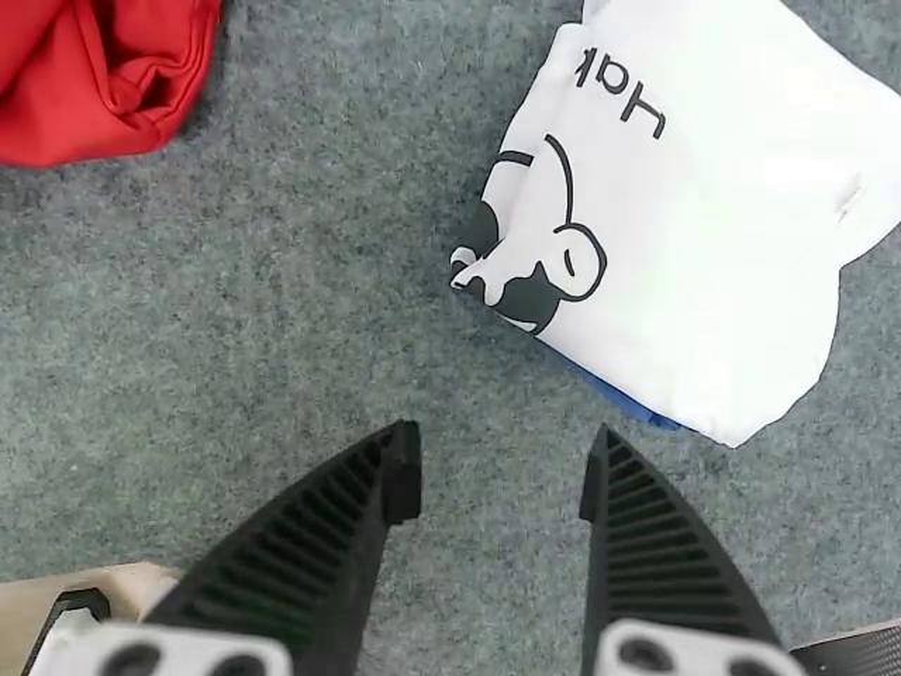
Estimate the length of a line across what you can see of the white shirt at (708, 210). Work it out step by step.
Actual span ≈ 14.0 cm
Opposite edges: (517, 110), (840, 279)
Span in pixels = √((840 − 517)² + (279 − 110)²) = 365 px
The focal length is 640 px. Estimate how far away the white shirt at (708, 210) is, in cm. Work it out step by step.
Distance = focal length × actual span / span in pixels = 640 × 14.0 / 365 = 24.5 cm
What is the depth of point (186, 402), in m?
0.250
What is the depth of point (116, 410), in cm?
24.6
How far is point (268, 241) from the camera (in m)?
0.250
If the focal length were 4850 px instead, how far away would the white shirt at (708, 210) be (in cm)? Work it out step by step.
Distance = focal length × actual span / span in pixels = 4850 × 14.0 / 365 = 186.0 cm
